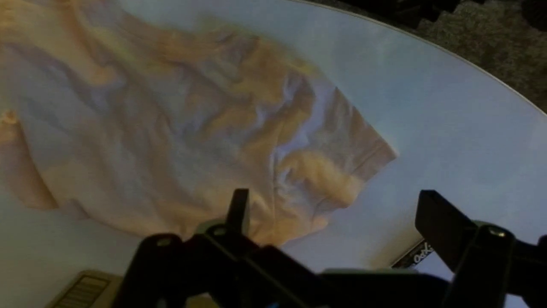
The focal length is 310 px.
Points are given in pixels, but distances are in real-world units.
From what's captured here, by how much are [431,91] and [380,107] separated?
0.056m

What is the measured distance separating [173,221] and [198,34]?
227 mm

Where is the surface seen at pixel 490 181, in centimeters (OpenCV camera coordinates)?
(24.8, 3.0, 36.2)

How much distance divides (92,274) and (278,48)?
39.2 centimetres

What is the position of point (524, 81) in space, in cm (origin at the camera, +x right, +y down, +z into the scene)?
(89.4, -26.8, 112.7)

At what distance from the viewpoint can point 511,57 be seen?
1.112 meters

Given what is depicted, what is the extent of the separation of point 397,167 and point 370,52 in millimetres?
133

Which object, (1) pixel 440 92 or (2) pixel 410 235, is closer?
(1) pixel 440 92

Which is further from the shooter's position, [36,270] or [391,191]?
[36,270]

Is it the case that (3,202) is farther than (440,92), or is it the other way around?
(3,202)

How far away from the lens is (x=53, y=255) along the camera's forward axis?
44.0cm

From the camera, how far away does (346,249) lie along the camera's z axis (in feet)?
1.332

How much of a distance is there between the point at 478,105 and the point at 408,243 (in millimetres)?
183

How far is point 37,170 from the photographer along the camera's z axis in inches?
15.72

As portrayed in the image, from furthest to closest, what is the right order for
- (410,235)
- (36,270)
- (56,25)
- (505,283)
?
(36,270)
(410,235)
(56,25)
(505,283)

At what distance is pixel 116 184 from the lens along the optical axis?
0.396 meters

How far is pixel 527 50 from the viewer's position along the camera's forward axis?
1103mm

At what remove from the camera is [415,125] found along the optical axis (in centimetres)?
34.9

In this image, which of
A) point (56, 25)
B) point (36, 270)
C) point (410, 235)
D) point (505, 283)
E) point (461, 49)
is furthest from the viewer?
point (461, 49)

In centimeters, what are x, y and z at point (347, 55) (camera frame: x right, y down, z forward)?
(7.9, -10.9, 34.0)

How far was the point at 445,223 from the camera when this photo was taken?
13.4 cm

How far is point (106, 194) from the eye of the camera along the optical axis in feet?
1.319

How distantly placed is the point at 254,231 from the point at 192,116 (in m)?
0.160
